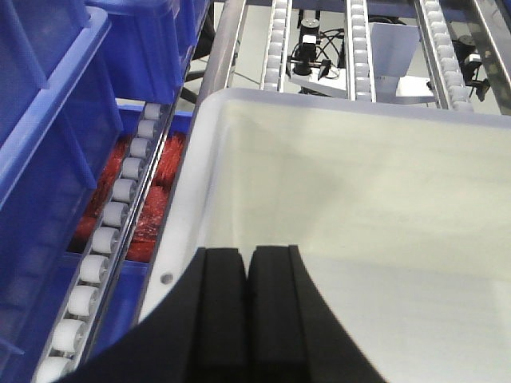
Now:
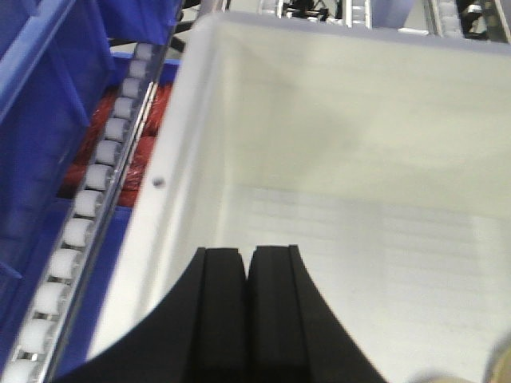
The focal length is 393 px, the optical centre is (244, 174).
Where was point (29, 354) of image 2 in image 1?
out of view
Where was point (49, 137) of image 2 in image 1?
[56, 203]
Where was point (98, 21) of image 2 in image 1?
[108, 86]
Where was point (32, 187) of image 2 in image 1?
[37, 256]
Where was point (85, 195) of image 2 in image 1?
[90, 259]
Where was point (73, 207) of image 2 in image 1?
[77, 272]
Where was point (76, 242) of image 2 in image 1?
[80, 311]
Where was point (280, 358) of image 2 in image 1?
on the gripper
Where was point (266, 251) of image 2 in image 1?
on the gripper
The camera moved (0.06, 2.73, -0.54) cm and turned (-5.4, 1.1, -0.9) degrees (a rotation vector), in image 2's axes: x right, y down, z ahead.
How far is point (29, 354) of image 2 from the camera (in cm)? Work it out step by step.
Same point in image 1: out of view, so can't triangulate
Estimated depth ~ 36.0 cm
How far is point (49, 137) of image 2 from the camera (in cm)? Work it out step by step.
Same point in image 1: (56, 203)
Lens distortion: small
With the camera's turn undone = (56, 203) rotated by (5.4, -1.1, 0.9) degrees = (47, 163)
Shift in y = 163 - 137 = 26 px
Pixels from centre = 163 - 174 = -11 px
Depth = (focal length * move down - pixels from centre * move ahead) / shift = (393 * 2.73 - (-11) * (-0.54)) / 26 = (1072.89 - 5.94) / 26 = 1066.95 / 26 = 41.0 cm
